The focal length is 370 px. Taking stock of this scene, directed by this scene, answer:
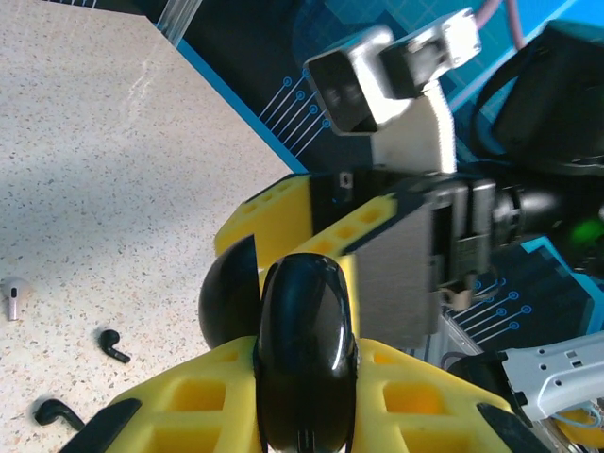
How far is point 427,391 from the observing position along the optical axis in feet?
0.22

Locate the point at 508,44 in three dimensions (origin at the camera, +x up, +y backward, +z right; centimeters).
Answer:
(27.6, -55.5, 31.5)

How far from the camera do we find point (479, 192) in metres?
0.15

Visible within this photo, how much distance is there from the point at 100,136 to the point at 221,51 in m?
0.40

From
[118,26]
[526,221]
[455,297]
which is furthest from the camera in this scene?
[118,26]

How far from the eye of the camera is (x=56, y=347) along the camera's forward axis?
0.914ft

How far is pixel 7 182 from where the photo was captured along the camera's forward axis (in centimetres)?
33.1

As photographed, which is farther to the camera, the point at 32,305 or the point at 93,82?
the point at 93,82

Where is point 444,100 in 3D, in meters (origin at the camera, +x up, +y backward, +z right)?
(0.211, -0.614, 0.241)

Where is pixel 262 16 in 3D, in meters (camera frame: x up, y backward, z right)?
(0.391, -0.681, -0.073)

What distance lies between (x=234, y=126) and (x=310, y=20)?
234 mm

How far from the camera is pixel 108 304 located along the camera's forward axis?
324mm

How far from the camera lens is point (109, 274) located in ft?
1.12

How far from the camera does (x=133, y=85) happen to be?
1.772 feet

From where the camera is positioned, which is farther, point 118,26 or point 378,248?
point 118,26

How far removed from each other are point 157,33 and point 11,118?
0.40 m

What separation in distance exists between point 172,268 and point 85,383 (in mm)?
138

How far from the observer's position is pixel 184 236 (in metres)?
0.43

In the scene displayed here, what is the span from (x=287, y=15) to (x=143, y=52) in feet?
0.86

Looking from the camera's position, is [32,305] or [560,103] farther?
[32,305]

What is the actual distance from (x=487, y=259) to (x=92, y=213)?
36.1 centimetres

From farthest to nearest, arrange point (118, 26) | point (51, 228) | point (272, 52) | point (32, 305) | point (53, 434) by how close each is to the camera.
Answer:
point (272, 52) → point (118, 26) → point (51, 228) → point (32, 305) → point (53, 434)

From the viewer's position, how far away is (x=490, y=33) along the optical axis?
55.8 centimetres
